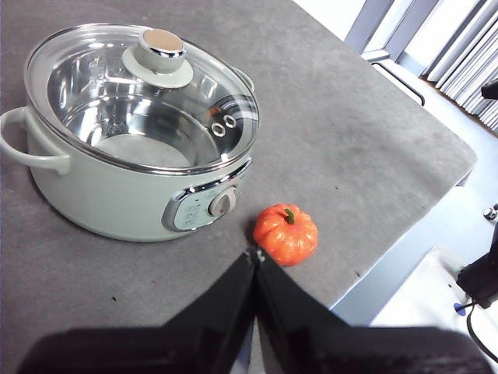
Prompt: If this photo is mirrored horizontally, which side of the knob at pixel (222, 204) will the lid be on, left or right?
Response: right

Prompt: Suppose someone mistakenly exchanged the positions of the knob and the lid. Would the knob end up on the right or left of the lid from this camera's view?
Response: left

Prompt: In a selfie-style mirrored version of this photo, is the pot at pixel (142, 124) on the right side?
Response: yes

